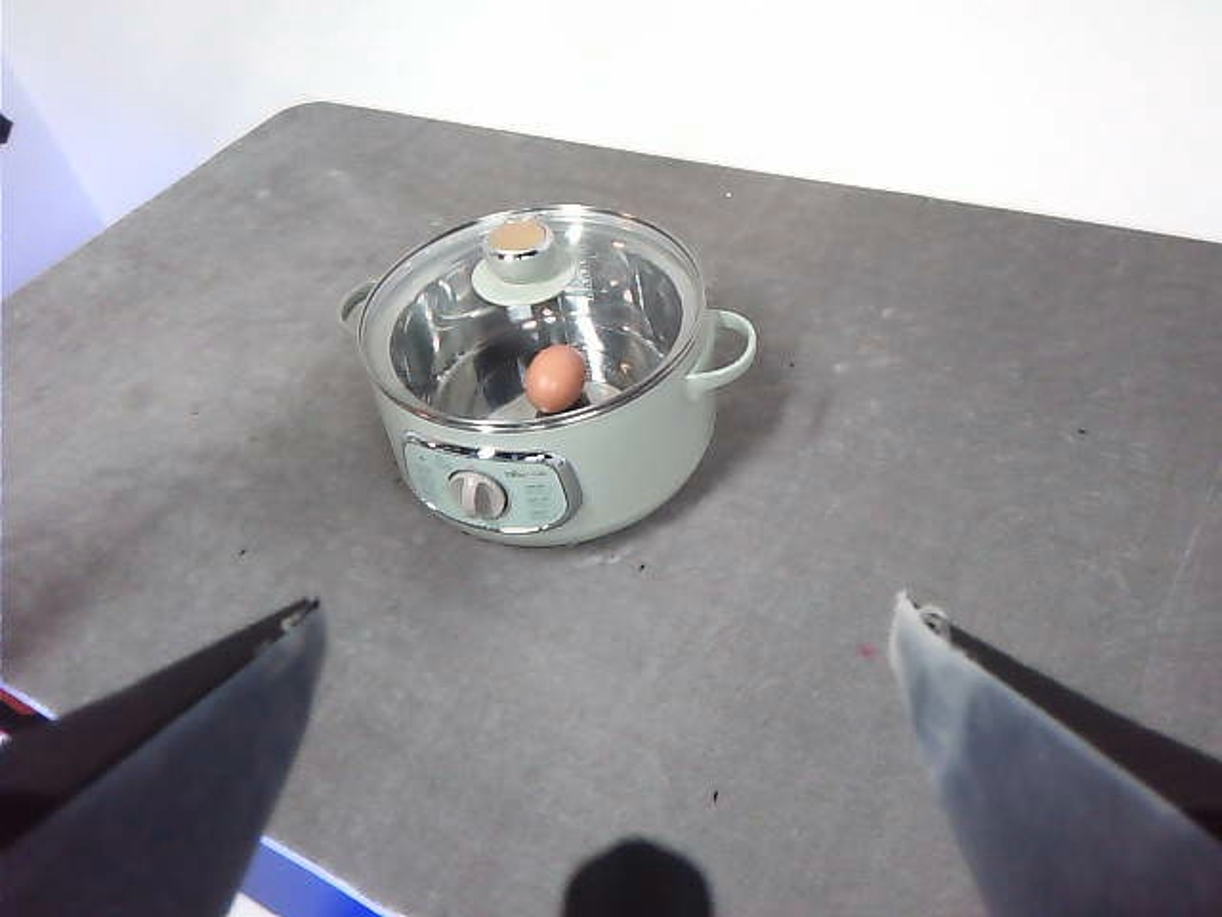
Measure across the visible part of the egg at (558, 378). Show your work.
True size ≈ 4.4 cm
Opposite edges: (526, 378), (585, 378)
Size in the image = 585 - 526 = 59 px
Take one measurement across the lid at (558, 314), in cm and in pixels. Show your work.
True size ≈ 23.7 cm
Opposite edges: (361, 347), (702, 290)
Size in the image = √((702 - 361)² + (347 - 290)²) = 346 px
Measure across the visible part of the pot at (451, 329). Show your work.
True size ≈ 23.5 cm
Opposite edges: (389, 435), (717, 309)
Size in the image = √((717 - 389)² + (435 - 309)²) = 351 px
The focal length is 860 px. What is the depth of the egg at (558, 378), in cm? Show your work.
Distance = focal length · true size / size in the image = 860 · 4.4 / 59 = 64.1 cm
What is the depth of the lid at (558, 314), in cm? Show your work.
Distance = focal length · true size / size in the image = 860 · 23.7 / 346 = 58.9 cm
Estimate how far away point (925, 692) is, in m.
0.123
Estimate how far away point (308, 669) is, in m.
0.120
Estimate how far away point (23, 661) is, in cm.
59.3
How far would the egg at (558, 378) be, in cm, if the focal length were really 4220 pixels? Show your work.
Distance = focal length · true size / size in the image = 4220 · 4.4 / 59 = 314.7 cm
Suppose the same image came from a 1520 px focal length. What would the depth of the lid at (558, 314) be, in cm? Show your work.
Distance = focal length · true size / size in the image = 1520 · 23.7 / 346 = 104.1 cm
